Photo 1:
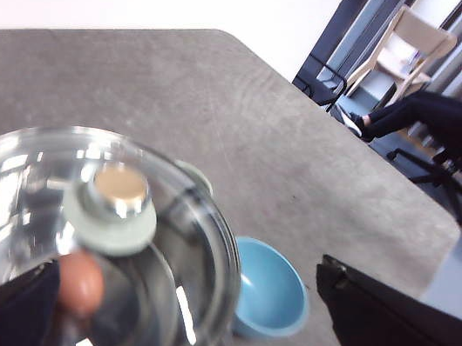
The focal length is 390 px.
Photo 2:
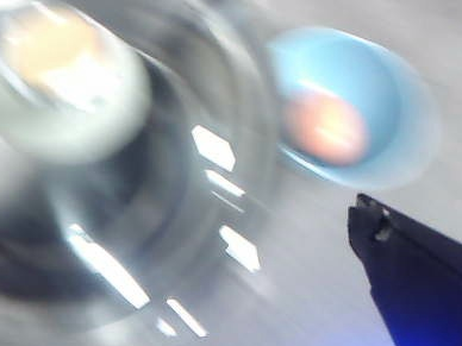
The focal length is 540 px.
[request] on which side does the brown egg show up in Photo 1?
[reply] left
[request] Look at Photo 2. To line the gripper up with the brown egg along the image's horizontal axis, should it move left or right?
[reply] right
